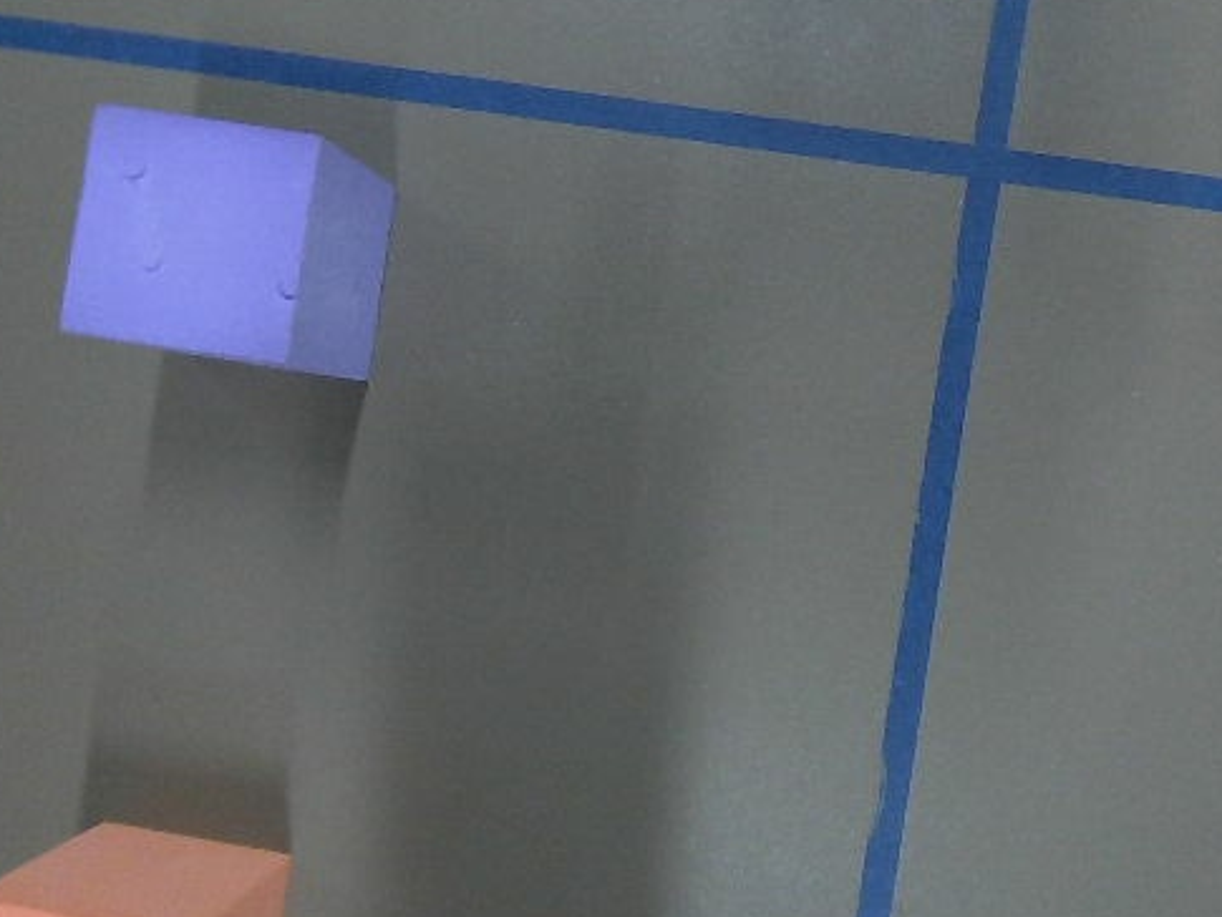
Question: Please work out how wide the blue block @ 228,238 is.
a) 8 cm
b) 1 cm
c) 4 cm
d) 2 cm
Answer: a

